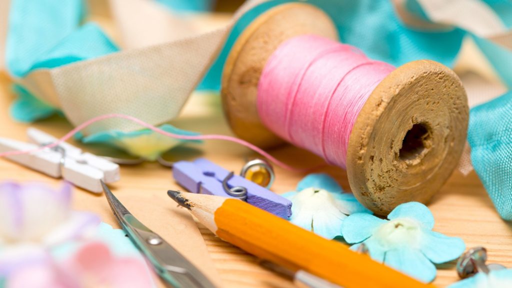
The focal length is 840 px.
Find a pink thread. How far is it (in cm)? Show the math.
Location: (317, 94)
Edges: (284, 139), (350, 46)
Apparent size = √((350 − 284)² + (139 − 46)²) = 114 px
Physical size ≈ 2.4 cm
Distance from the camera = focal length × physical size / apparent size = 840 × 2.4 / 114 = 17.7 cm
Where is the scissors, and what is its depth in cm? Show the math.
Location: (157, 249)
Edges: (101, 181), (214, 287)
Apparent size = √((214 − 101)² + (287 − 181)²) = 155 px
Physical size ≈ 2.6 cm
Distance from the camera = focal length × physical size / apparent size = 840 × 2.6 / 155 = 14.1 cm
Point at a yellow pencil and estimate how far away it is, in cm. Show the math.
Location: (290, 244)
Edges: (167, 192), (425, 287)
Apparent size = √((425 − 167)² + (287 − 192)²) = 275 px
Physical size ≈ 4.6 cm
Distance from the camera = focal length × physical size / apparent size = 840 × 4.6 / 275 = 14.1 cm
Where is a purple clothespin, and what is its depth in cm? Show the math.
Location: (213, 185)
Edges: (172, 166), (290, 208)
Apparent size = √((290 − 172)² + (208 − 166)²) = 125 px
Physical size ≈ 2.5 cm
Distance from the camera = focal length × physical size / apparent size = 840 × 2.5 / 125 = 16.8 cm
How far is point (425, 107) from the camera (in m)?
0.16
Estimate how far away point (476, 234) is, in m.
0.16
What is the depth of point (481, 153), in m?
0.17
